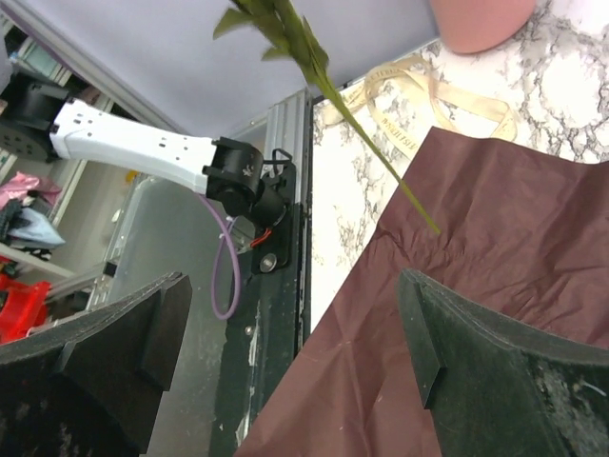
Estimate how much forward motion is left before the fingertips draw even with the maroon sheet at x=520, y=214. 0.174 meters
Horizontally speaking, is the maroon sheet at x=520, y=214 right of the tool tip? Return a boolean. True
